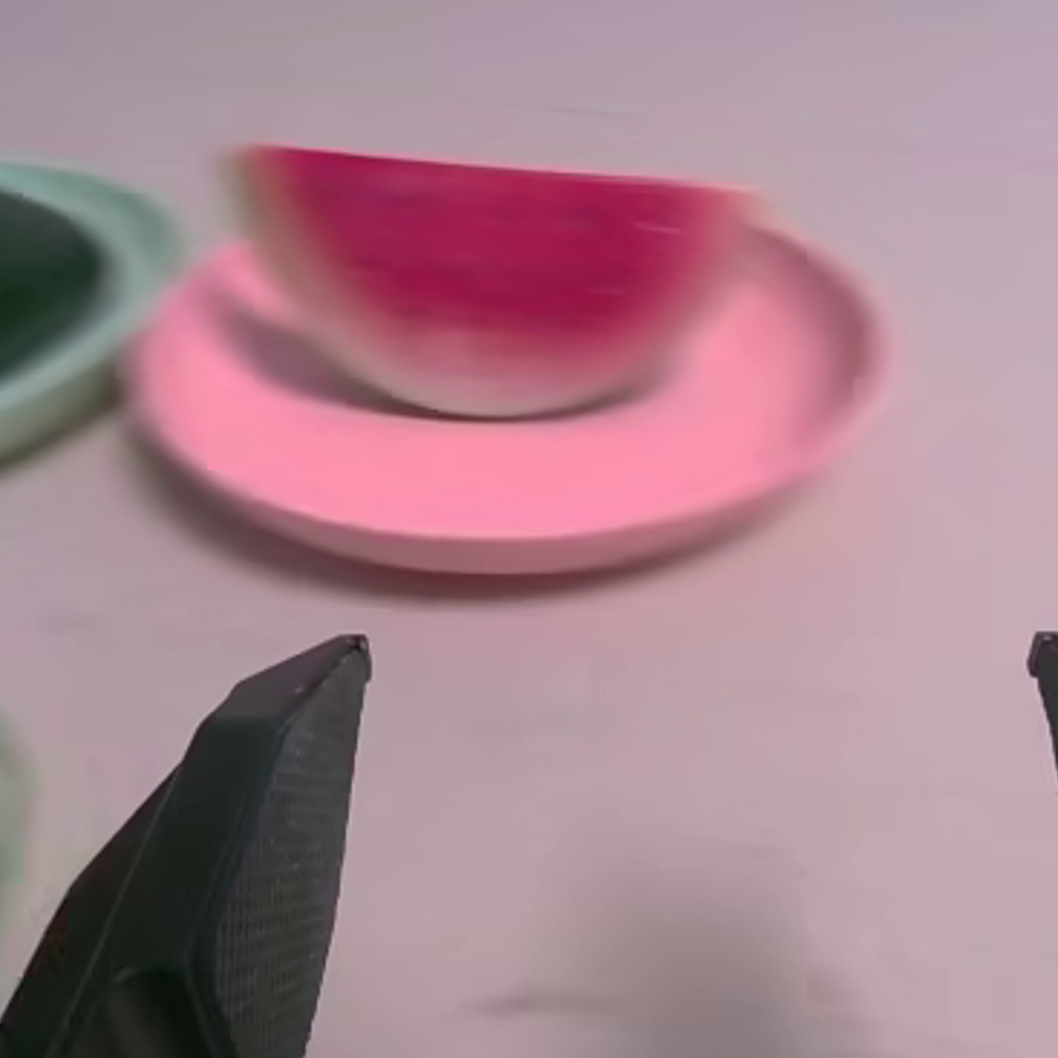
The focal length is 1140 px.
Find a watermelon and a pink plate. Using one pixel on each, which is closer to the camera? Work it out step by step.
Watermelon: pixel (471, 289), depth ≈ 28.0 cm
Pink plate: pixel (768, 390), depth ≈ 32.3 cm
Comparison: 28.0 < 32.3
Closer to the camera: watermelon
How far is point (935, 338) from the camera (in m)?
0.355
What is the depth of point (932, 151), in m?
0.467
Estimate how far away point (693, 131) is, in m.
0.474
